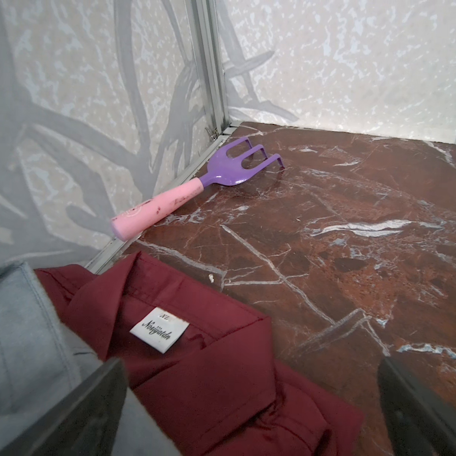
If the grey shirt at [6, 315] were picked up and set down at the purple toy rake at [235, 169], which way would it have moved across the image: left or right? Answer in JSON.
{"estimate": "right"}
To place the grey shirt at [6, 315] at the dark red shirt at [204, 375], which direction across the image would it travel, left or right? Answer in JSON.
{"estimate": "right"}
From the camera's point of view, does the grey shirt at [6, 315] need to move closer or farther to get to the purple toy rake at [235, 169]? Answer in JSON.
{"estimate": "farther"}
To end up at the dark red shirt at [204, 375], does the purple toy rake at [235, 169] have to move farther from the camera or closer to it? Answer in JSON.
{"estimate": "closer"}
